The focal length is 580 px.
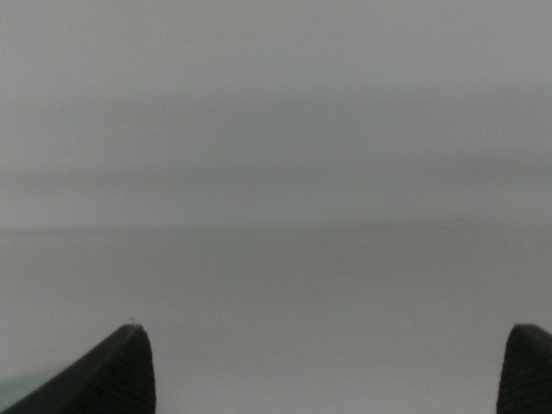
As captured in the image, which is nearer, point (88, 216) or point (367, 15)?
point (367, 15)

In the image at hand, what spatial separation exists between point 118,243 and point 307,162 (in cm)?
22.8

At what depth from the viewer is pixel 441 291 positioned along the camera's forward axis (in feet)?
1.86

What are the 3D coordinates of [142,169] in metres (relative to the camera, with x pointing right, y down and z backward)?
(-0.140, -0.039, -0.612)

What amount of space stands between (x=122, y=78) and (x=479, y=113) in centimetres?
33.2

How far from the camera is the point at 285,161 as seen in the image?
0.59 metres

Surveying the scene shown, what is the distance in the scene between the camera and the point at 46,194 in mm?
650

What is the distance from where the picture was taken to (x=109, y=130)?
58.0 cm

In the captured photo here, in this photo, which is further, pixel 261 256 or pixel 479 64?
pixel 261 256

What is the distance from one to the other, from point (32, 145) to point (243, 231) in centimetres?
23.4

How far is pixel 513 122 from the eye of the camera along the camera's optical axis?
1.764 ft

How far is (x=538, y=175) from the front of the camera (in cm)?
57.5

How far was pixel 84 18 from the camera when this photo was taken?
0.50 m

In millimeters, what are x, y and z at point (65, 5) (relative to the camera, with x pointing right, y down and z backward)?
(-177, -170, -500)

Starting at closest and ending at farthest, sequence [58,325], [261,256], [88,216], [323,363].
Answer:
1. [323,363]
2. [58,325]
3. [261,256]
4. [88,216]

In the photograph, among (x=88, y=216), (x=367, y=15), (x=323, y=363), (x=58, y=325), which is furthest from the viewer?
(x=88, y=216)

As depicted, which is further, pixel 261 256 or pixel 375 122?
pixel 261 256

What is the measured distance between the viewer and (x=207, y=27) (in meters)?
0.50

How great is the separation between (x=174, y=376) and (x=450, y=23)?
0.39 metres

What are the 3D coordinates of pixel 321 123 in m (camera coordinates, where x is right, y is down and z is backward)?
(0.044, -0.081, -0.557)

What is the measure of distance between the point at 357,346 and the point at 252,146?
0.22m

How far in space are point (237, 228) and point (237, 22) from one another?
23.8cm

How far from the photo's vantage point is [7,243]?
0.65 m
